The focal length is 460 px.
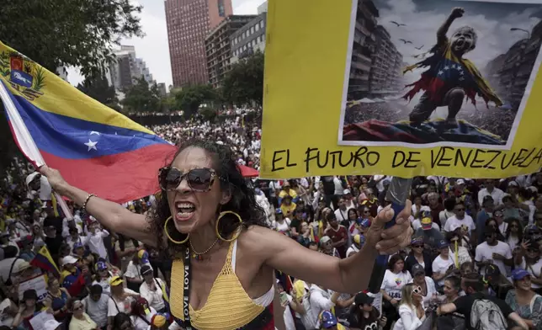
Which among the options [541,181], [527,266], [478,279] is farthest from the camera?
[541,181]

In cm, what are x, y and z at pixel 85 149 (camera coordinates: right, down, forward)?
(-147, -12, 366)

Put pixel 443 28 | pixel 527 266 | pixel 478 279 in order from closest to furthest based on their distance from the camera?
1. pixel 443 28
2. pixel 478 279
3. pixel 527 266

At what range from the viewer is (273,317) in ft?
6.73

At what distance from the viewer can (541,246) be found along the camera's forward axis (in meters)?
5.54

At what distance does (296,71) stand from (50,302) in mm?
5079

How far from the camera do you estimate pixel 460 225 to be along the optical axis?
22.4 feet

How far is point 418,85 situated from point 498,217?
6.37m

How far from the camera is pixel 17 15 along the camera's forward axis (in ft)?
17.7

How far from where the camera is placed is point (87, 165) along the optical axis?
3607 millimetres

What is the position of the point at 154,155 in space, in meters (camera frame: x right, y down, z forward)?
(-0.95, -0.08, 3.77)

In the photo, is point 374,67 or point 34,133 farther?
point 34,133

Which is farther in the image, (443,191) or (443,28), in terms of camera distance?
(443,191)

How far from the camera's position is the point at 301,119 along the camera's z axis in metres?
1.54

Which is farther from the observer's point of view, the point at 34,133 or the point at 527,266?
the point at 527,266

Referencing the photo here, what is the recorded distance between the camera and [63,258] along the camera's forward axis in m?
6.66

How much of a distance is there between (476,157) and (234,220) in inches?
40.3

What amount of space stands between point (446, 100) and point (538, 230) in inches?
212

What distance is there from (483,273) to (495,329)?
154 centimetres

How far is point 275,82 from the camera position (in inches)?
59.0

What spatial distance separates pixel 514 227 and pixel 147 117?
71123 millimetres

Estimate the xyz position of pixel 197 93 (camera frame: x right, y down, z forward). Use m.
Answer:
(-11.83, -11.56, 73.94)

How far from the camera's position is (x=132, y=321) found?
520 centimetres
